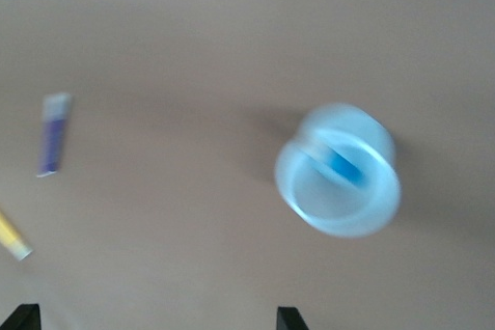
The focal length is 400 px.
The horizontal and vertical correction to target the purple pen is 165 mm left and 105 mm up.
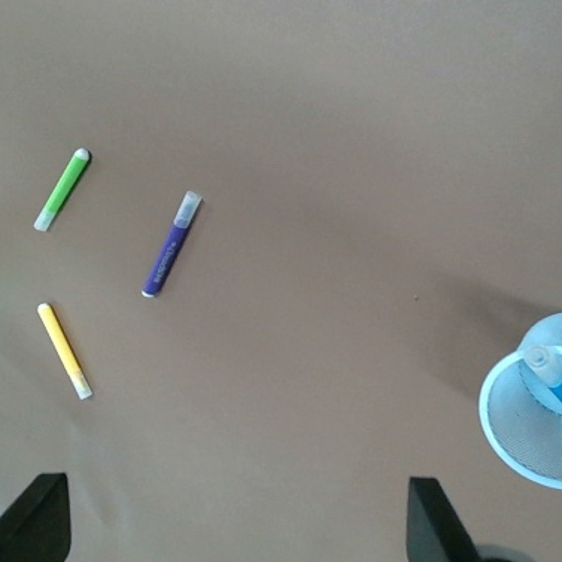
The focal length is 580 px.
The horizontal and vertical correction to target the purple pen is 94 mm left and 49 mm up.
